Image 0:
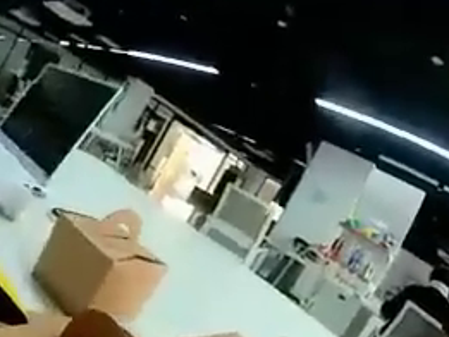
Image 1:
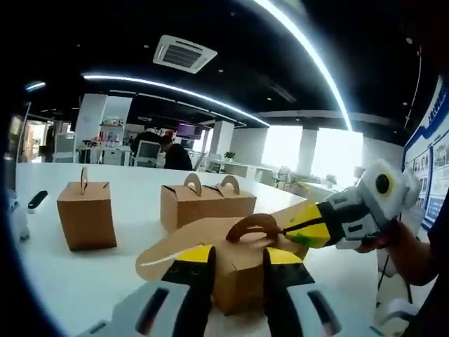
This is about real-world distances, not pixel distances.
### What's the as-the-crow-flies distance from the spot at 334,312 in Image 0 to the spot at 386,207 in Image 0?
Measured point to point, the spot at 334,312 in Image 0 and the spot at 386,207 in Image 0 are 1.53 m apart.

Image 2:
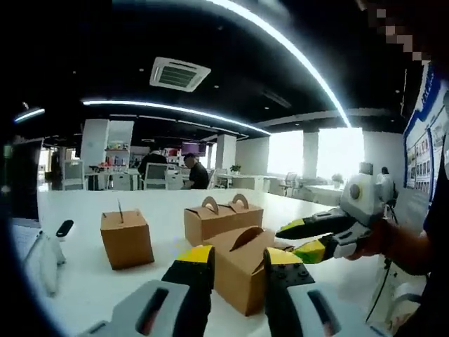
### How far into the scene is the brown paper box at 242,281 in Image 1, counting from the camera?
The distance from the camera to the brown paper box at 242,281 in Image 1 is 0.10 m.

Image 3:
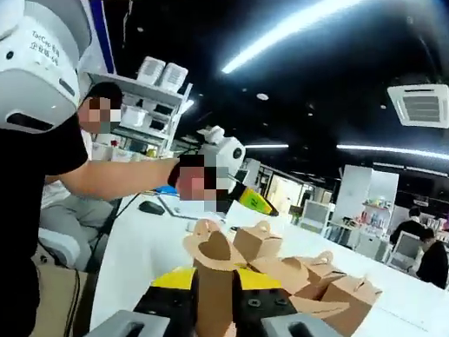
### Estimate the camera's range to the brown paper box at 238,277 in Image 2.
The brown paper box at 238,277 in Image 2 lies at roughly 0.14 m from the camera.

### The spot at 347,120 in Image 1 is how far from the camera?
The z-distance from the camera to the spot at 347,120 in Image 1 is 2.61 m.

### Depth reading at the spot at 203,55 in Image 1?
As far as I can tell, the spot at 203,55 in Image 1 is 1.64 m from the camera.

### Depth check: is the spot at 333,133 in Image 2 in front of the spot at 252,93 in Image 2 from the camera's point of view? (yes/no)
no

